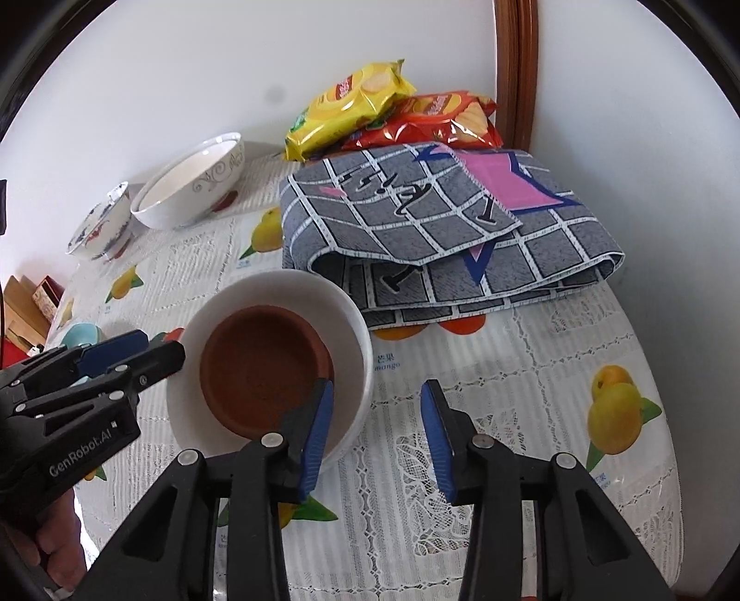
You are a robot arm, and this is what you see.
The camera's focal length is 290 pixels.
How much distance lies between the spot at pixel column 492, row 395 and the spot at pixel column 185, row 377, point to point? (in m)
About 0.187m.

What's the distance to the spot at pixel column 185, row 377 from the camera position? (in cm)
About 13.8cm.

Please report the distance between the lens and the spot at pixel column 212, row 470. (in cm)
About 6.5cm.

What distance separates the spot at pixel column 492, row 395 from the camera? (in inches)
About 6.4in.

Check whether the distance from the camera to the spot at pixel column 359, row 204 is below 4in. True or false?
False.

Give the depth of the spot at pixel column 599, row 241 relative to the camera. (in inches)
About 6.1in.

